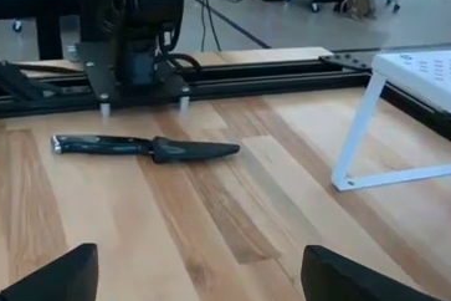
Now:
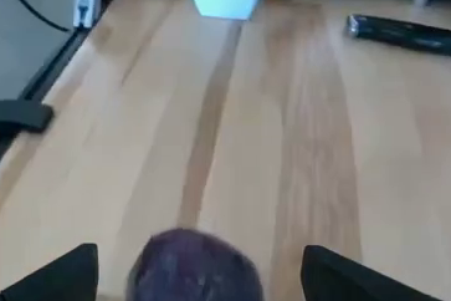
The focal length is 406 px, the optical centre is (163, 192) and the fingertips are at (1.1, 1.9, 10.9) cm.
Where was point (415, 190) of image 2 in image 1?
[118, 274]
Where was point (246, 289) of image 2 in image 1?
out of view
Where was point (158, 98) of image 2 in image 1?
out of view
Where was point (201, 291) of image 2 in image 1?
out of view
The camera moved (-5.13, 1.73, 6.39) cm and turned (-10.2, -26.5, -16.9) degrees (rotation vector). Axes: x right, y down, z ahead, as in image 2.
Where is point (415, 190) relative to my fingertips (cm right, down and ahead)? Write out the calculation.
In image 1: (118, 274)
Lens distortion: small
With the camera's turn undone = (118, 274) rotated by (10.2, 26.5, 16.9) degrees = (296, 214)
Shift in x = 296 - 415 = -119 px
Pixels from centre = 296 - 163 = 133 px
Depth = (focal length × move right - pixels from centre × move ahead) / shift = (406 × (-5.13) - 133 × 6.39) / (-119) = (-2082.78 - 849.87) / (-119) = -2932.65 / (-119) = 24.6 cm
Right of the camera = (x - centre x) × depth / focal length = (415 - 163) × 24.6 / 406 = 15.3 cm
Down from the camera = (y - centre y) × depth / focal length = (190 - 192) × 24.6 / 406 = -0.1 cm
Offset = (right, down, depth) - fingertips = (15.3, -0.1, 24.6) - (1.1, 1.9, 10.9) = (14.2, -2.0, 13.7) cm
Is that point where the fingertips would close? no
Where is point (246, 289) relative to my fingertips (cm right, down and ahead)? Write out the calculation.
In image 1: out of view, so can't triangulate
Depth ≈ 16.2 cm
Right of the camera = (x - centre x) × depth / focal length = (246 - 163) × 16.2 / 406 = 3.3 cm
Down from the camera = (y - centre y) × depth / focal length = (289 - 192) × 16.2 / 406 = 3.9 cm
Offset = (right, down, depth) - fingertips = (3.3, 3.9, 16.2) - (1.1, 1.9, 10.9) = (2.2, 2.0, 5.3) cm
Is that point where the fingertips would close? no
